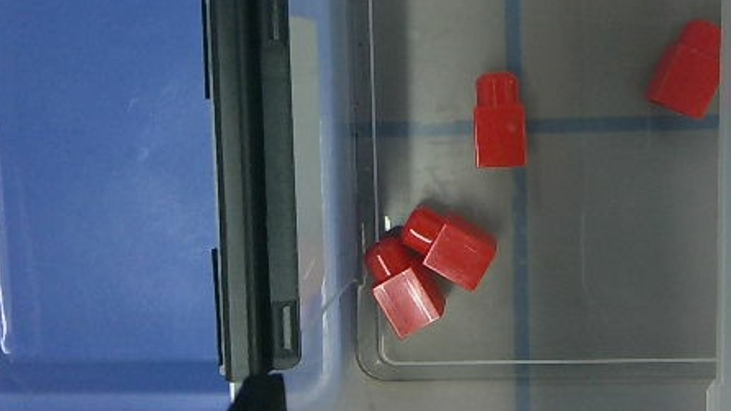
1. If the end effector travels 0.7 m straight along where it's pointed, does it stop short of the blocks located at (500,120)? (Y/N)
N
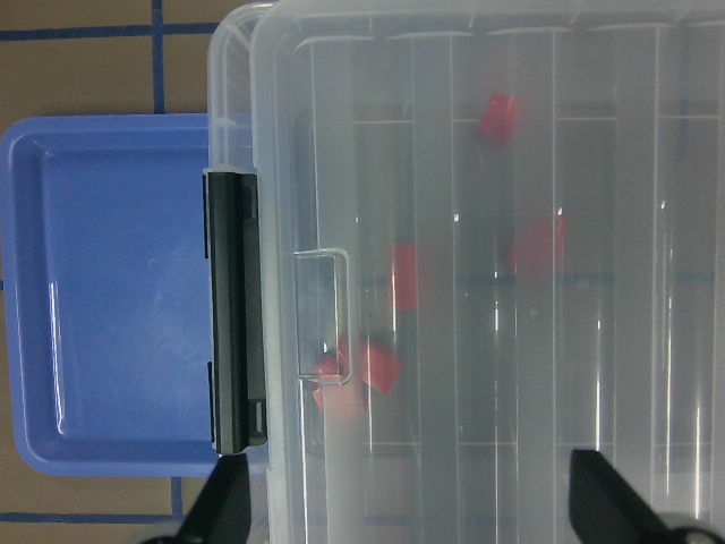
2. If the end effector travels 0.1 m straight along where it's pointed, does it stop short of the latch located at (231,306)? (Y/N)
Y
